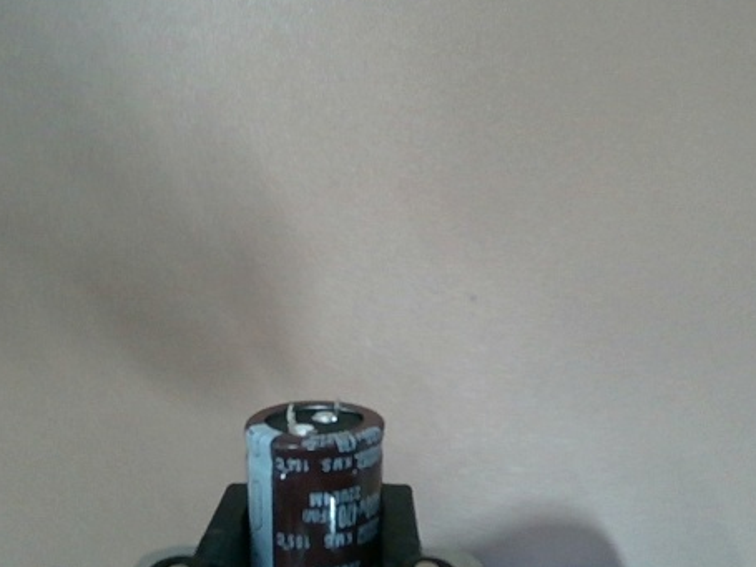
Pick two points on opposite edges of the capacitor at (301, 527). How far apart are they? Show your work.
Real span: about 2.7 cm
Edges: (250, 527), (379, 527)
Apparent span = 379 - 250 = 129 px
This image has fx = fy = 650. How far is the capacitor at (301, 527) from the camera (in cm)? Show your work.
Distance from the camera = focal length * real span / apparent span = 650 * 2.7 / 129 = 13.6 cm
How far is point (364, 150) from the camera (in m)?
0.21
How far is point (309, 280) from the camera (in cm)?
21.6
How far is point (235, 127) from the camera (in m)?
0.20
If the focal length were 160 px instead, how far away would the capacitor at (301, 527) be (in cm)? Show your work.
Distance from the camera = focal length * real span / apparent span = 160 * 2.7 / 129 = 3.3 cm
